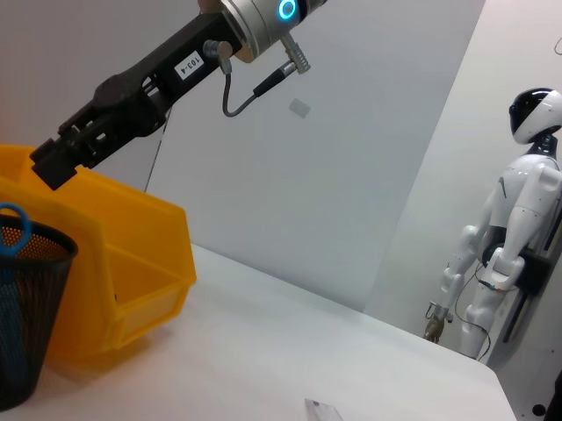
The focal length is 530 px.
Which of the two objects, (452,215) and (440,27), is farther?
(452,215)

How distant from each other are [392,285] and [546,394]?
0.75 meters

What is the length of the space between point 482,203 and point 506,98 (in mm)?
442

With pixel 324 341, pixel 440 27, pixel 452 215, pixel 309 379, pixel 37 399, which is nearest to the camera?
pixel 37 399

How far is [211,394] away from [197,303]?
193 mm

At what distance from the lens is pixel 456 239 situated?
233.1cm

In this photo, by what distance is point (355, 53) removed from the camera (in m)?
0.79

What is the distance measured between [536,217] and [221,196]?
52.72 inches

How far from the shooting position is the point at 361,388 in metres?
0.55

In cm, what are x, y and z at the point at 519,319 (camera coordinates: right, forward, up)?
(86.4, 191.0, -38.0)

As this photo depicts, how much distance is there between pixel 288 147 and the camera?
82.8 centimetres

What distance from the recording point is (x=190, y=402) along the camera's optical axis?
41.6 centimetres

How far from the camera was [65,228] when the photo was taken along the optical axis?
0.38m

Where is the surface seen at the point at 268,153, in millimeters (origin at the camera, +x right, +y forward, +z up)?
(-10, 834, 92)

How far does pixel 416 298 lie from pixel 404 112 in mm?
1746

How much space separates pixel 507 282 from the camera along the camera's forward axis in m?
1.75

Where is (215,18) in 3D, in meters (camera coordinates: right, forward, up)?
(-0.043, 0.389, 0.140)

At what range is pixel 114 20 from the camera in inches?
26.39

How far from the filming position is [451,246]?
233.6 centimetres

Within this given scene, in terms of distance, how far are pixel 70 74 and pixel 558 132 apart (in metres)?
1.97

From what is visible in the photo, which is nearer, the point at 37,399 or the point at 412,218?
the point at 37,399

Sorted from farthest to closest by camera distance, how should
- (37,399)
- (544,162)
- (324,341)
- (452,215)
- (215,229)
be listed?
(452,215) > (544,162) > (215,229) > (324,341) > (37,399)
